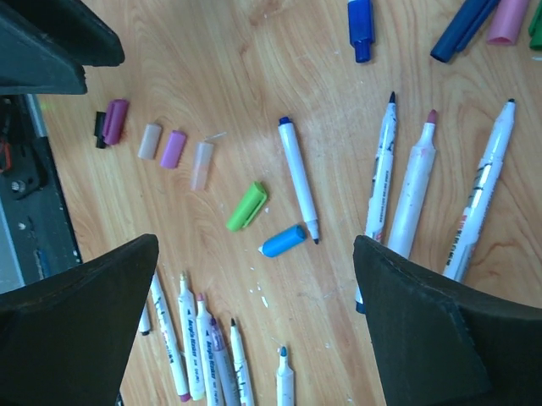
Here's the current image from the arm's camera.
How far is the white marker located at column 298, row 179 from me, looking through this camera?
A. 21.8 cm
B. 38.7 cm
A.
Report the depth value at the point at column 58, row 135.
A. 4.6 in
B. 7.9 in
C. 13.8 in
C.
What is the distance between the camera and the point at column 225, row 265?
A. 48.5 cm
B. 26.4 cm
B.
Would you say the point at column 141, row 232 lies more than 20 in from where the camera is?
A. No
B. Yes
A.
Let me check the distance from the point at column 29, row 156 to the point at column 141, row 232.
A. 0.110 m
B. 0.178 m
B.
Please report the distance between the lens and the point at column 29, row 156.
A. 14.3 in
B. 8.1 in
A.
